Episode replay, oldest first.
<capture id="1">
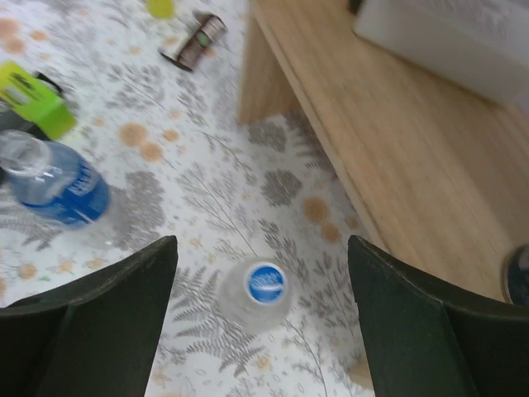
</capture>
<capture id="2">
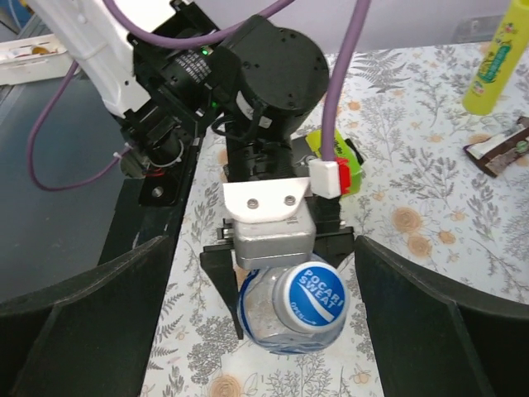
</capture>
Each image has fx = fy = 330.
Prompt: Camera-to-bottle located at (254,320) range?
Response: 16.9 cm

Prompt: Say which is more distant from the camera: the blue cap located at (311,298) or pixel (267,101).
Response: Pixel (267,101)

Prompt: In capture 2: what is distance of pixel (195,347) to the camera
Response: 41.8 cm

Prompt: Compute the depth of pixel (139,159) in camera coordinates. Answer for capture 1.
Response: 46.0 cm

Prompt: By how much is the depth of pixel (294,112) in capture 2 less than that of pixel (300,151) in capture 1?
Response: 30.2 cm

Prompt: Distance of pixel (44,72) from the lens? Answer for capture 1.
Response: 48.7 cm

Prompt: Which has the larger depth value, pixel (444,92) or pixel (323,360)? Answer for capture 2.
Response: Pixel (444,92)

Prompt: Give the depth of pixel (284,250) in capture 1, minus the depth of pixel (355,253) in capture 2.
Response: 29.7 cm

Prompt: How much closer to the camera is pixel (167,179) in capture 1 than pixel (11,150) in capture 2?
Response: 22.9 cm

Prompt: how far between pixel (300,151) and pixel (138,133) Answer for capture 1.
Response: 24.3 cm

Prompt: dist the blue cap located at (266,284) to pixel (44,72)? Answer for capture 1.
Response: 49.6 cm

